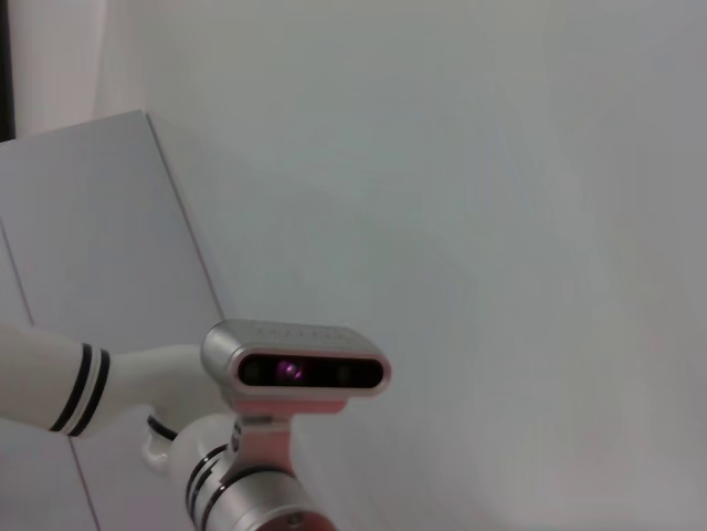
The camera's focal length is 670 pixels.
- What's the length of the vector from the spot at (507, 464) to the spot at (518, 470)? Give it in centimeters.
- I'd say 1.7 centimetres.
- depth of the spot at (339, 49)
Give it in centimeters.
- 96.9 centimetres, roughly.
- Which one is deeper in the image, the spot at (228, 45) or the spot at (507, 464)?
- That's the spot at (228, 45).
